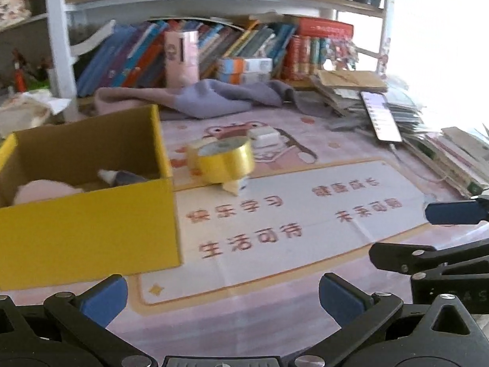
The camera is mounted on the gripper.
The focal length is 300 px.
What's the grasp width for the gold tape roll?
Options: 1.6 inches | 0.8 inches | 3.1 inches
3.1 inches

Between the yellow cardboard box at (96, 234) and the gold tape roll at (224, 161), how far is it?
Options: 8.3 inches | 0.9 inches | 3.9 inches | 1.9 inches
8.3 inches

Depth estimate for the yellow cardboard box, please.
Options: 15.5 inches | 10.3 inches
10.3 inches

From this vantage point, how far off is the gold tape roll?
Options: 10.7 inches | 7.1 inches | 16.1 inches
16.1 inches

